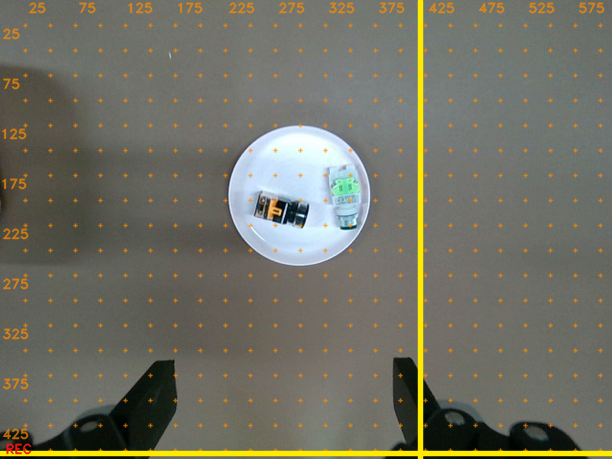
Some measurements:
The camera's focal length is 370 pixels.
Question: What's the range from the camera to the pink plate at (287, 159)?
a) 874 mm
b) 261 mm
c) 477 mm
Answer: c) 477 mm

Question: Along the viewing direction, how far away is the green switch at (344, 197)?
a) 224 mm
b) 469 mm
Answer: b) 469 mm

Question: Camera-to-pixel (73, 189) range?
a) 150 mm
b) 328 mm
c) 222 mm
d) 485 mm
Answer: d) 485 mm

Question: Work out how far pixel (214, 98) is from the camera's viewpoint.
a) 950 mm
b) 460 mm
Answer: b) 460 mm

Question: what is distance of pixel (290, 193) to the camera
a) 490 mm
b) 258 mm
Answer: a) 490 mm

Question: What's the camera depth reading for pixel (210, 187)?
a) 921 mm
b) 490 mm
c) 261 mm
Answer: b) 490 mm

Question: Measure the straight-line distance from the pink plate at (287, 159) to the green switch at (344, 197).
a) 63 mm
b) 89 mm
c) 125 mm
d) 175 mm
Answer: b) 89 mm

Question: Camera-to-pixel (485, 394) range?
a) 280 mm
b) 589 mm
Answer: b) 589 mm

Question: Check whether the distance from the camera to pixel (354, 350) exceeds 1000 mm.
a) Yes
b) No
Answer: b) No

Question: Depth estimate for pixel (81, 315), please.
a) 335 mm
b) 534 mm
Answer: b) 534 mm

